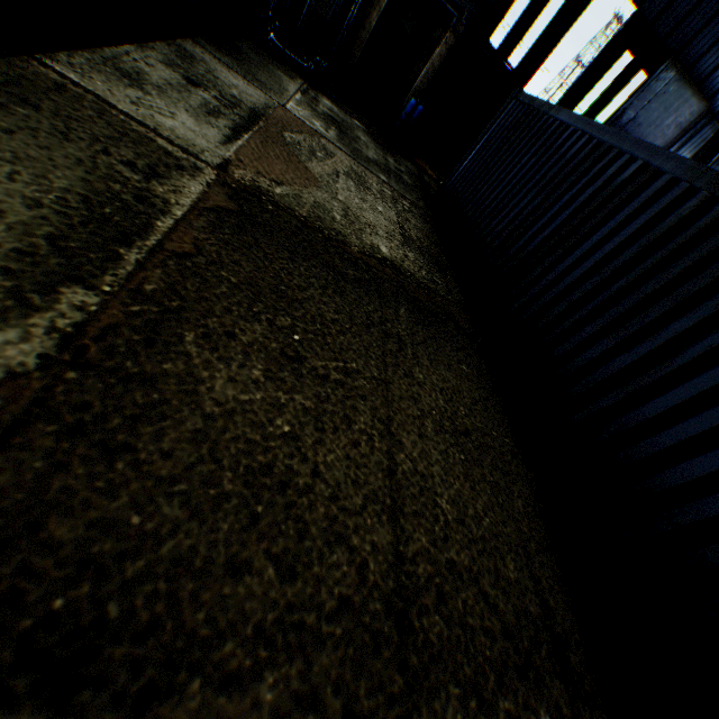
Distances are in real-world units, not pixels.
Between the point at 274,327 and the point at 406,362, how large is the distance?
150cm

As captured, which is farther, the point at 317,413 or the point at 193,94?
the point at 193,94

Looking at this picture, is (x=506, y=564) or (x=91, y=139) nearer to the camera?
(x=506, y=564)

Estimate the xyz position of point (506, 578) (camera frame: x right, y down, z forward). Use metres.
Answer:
(1.10, 1.64, 2.70)

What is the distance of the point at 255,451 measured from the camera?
7.15ft

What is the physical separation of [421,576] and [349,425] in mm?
1106

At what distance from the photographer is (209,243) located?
10.4ft

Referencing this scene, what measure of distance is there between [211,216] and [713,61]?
32.2 m

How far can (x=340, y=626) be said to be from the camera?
1.84 m

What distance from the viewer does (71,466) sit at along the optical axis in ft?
5.30

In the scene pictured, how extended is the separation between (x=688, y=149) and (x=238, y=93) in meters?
31.3

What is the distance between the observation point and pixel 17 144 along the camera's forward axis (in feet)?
8.61

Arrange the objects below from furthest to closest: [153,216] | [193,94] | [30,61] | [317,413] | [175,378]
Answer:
[193,94]
[30,61]
[153,216]
[317,413]
[175,378]

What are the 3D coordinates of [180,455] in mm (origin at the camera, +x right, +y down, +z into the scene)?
(-954, 511, 1913)

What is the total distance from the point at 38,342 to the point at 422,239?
6.37m

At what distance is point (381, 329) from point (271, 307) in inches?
51.8

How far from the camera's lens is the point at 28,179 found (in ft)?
8.15

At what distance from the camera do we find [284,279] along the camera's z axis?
3.50m

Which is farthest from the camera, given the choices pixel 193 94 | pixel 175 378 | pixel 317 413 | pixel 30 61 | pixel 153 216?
pixel 193 94

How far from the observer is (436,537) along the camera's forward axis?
2.56 meters

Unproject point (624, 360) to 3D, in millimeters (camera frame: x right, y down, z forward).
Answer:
(2685, 6, 3648)

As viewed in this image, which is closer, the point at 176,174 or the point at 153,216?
the point at 153,216

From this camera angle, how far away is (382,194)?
7430mm
